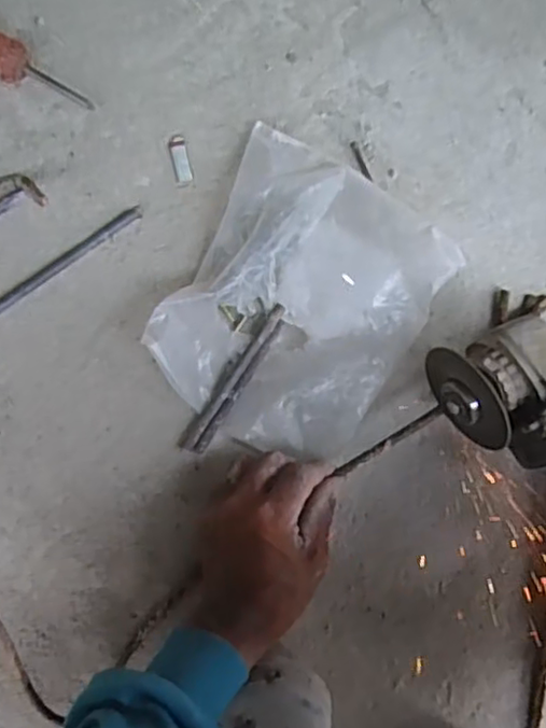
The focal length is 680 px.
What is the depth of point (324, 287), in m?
0.456
